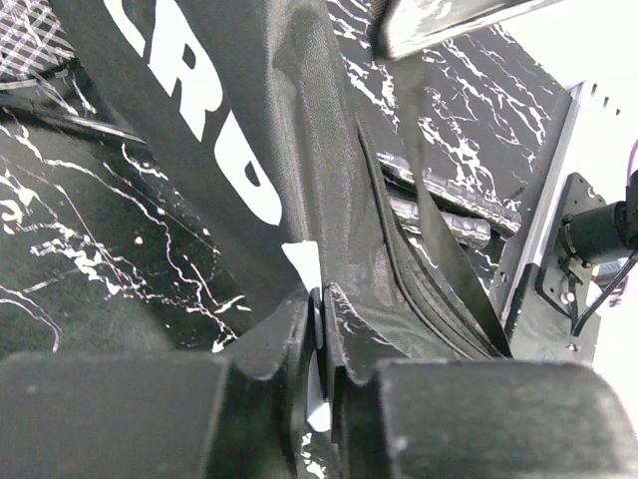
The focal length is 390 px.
What's the distance from my viewpoint to the point at column 323, row 200, in centimetres?
15
Which one's further back, the point at column 362, row 97 or the point at column 573, row 98?
point at column 573, row 98
For the log: distance between the point at column 441, row 113 and the point at column 573, row 98, in centimetres?
30
Depth reading at the point at column 507, row 66, in centimetres?
53
Estimate the distance from the camera to the point at column 548, row 173. Answer in centimetres.
50
Report the depth value at the point at column 441, row 113. Answer in centimetres.
44
How far into the scene is the point at column 519, row 218, counting from the camera, in centimetres?
42
